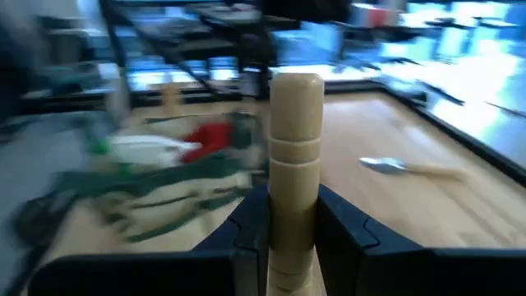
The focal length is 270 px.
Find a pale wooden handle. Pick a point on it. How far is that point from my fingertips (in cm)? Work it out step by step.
Where the fingertips would meet: pixel (294, 193), depth ≈ 10.9 cm
Pale wooden handle: pixel (433, 171), depth ≈ 48.8 cm
Forward = object depth − fingertip depth = 48.8 − 10.9 = 37.9 cm
Right of the fingertips ≈ 29.3 cm
Down from the fingertips ≈ 2.5 cm
Straight-line distance = √(forward² + right² + down²) = √(37.9² + 29.3² + 2.5²) = 48.0 cm
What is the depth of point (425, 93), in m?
0.720
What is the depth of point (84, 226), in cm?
37.6
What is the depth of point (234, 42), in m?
1.120
